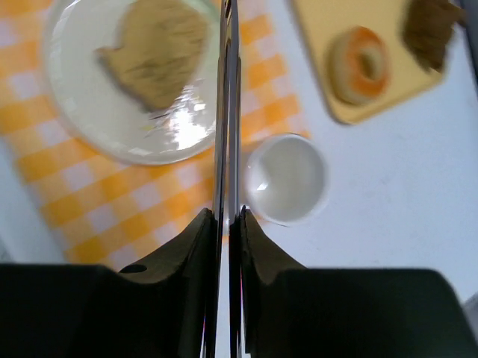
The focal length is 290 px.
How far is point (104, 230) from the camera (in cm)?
31.4
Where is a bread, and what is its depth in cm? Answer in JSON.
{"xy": [153, 65], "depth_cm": 29.5}
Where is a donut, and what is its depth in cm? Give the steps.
Position in the image: (359, 59)
Edge pixels: (359, 26), (359, 104)
Span in the image = 104 - 26 = 78 px
True span ≈ 9.7 cm
Distance = focal length · true span / span in the image = 290 · 9.7 / 78 = 36.1 cm
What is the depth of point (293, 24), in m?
0.374
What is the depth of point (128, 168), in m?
0.318
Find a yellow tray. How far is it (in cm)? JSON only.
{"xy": [324, 19], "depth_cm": 38.5}
